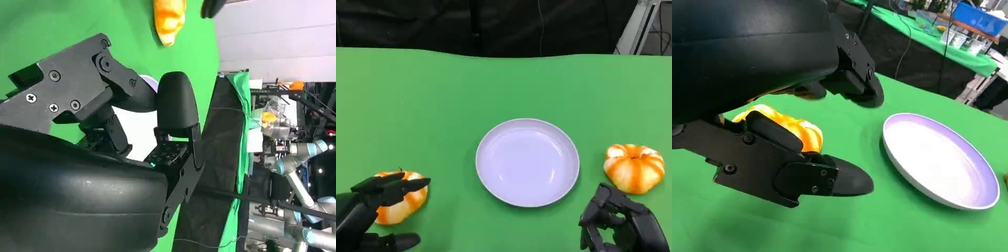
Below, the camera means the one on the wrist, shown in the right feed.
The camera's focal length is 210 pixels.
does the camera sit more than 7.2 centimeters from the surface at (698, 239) Yes.
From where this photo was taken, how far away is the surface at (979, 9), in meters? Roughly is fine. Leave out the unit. 0.93
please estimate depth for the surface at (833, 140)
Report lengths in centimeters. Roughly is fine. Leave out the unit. 31
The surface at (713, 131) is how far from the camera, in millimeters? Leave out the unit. 76
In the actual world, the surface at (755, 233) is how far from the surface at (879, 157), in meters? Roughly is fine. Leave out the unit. 0.19
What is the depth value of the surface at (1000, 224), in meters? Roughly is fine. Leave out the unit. 0.28
